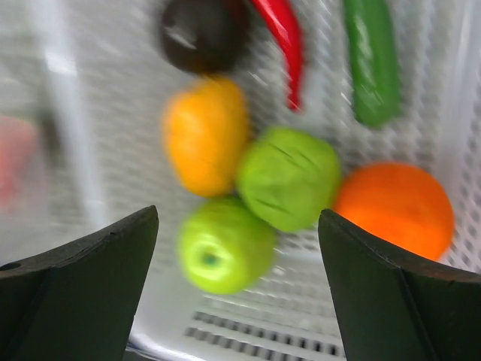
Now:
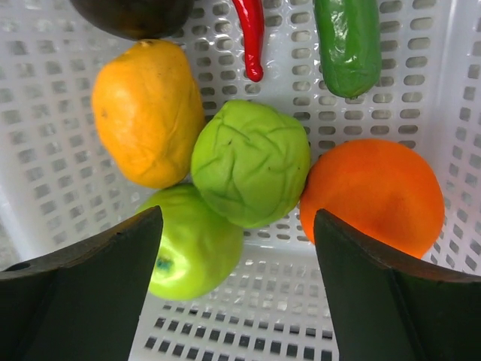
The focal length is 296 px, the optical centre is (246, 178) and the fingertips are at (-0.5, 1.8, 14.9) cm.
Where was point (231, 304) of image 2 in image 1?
[262, 304]
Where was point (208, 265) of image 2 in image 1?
[248, 263]
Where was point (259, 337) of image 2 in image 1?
[288, 333]
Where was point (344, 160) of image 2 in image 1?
[368, 179]
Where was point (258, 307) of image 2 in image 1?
[287, 308]
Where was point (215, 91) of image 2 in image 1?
[259, 118]
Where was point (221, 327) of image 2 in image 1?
[253, 323]
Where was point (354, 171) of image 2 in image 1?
[376, 188]
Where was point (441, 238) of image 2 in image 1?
[453, 250]
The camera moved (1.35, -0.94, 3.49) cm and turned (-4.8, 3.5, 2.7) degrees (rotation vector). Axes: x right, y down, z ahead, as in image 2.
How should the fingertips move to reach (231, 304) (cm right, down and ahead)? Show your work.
Same point in image 1: (262, 304)
Lens distortion: small
With the camera's turn undone = (262, 304) rotated by (4.8, -3.5, -2.7) degrees = (249, 275)
Disparity in y = 275 - 304 = -29 px
Pixels from centre = 275 - 178 = 97 px
Depth = (focal length × move down - pixels from centre × move ahead) / disparity = (296 × (-0.94) - 97 × 3.49) / (-29) = (-278.24 - 338.53) / (-29) = -616.77 / (-29) = 21.3 cm
Right of the camera = (x - centre x) × depth / focal length = (231 - 246) × 21.3 / 296 = -1.1 cm
Down from the camera = (y - centre y) × depth / focal length = (304 - 178) × 21.3 / 296 = 9.1 cm
From the fingertips = (right, down, depth) - fingertips = (-1.1, 9.1, 21.3) - (-0.5, 1.8, 14.9) = (-0.6, 7.3, 6.4) cm
Would closing now pinch that exact spot? no
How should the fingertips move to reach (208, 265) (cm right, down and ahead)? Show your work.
Same point in image 1: (248, 263)
Lens distortion: small
With the camera's turn undone = (248, 263) rotated by (4.8, -3.5, -2.7) degrees = (233, 237)
Disparity in y = 237 - 265 = -28 px
Pixels from centre = 237 - 178 = 59 px
Depth = (focal length × move down - pixels from centre × move ahead) / disparity = (296 × (-0.94) - 59 × 3.49) / (-28) = (-278.24 - 205.91) / (-28) = -484.15 / (-28) = 17.3 cm
Right of the camera = (x - centre x) × depth / focal length = (208 - 246) × 17.3 / 296 = -2.2 cm
Down from the camera = (y - centre y) × depth / focal length = (265 - 178) × 17.3 / 296 = 5.1 cm
From the fingertips = (right, down, depth) - fingertips = (-2.2, 5.1, 17.3) - (-0.5, 1.8, 14.9) = (-1.7, 3.3, 2.4) cm
Would closing now pinch that exact spot? no
